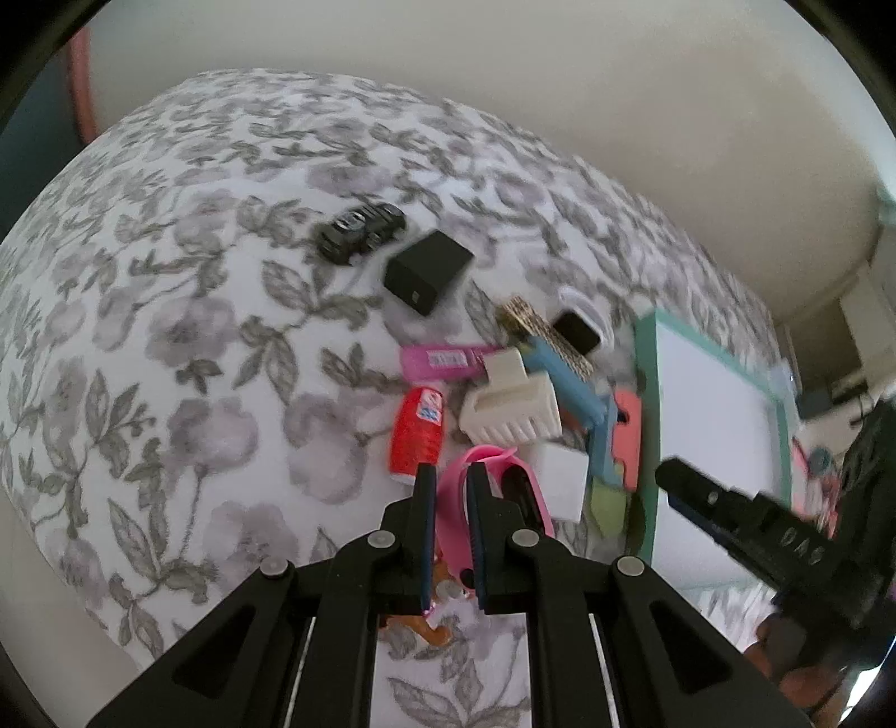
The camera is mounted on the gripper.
the red bottle located at 418,430 len	0.052m
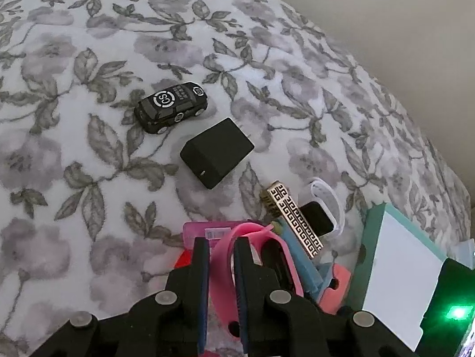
the black cube charger located at 217,149 len	0.056m
